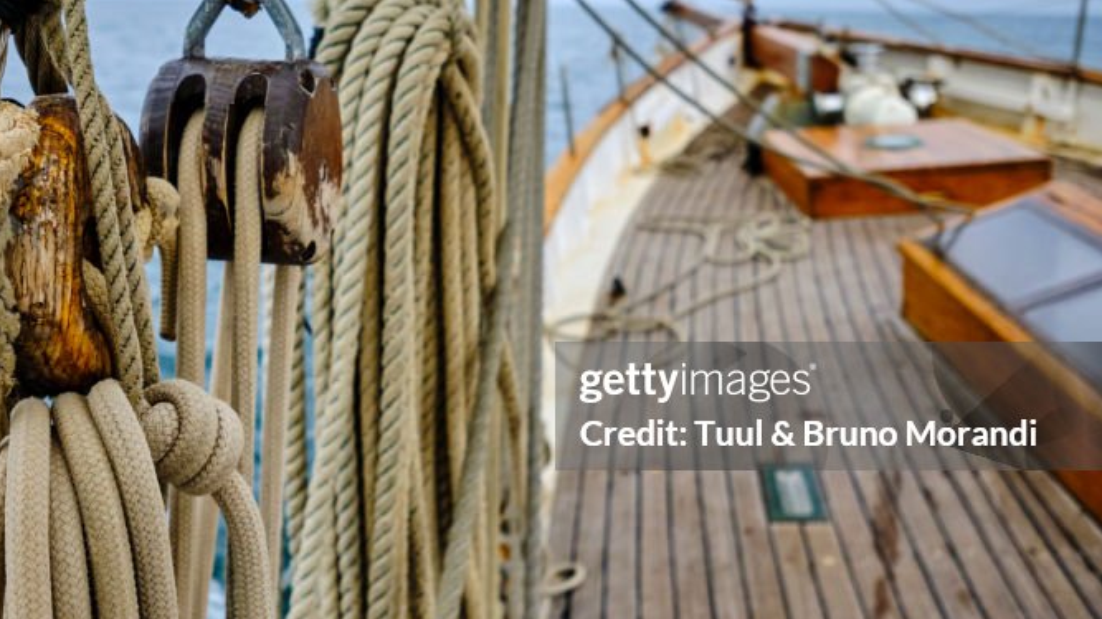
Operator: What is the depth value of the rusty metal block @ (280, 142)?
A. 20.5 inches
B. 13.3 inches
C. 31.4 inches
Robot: C. 31.4 inches
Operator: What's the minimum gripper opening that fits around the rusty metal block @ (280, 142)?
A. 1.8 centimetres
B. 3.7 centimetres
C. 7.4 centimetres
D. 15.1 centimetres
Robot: D. 15.1 centimetres
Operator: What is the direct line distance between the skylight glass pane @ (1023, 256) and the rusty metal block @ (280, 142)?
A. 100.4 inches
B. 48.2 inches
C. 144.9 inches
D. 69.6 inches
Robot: A. 100.4 inches
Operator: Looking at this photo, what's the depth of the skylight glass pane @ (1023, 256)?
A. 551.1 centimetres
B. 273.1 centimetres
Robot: B. 273.1 centimetres
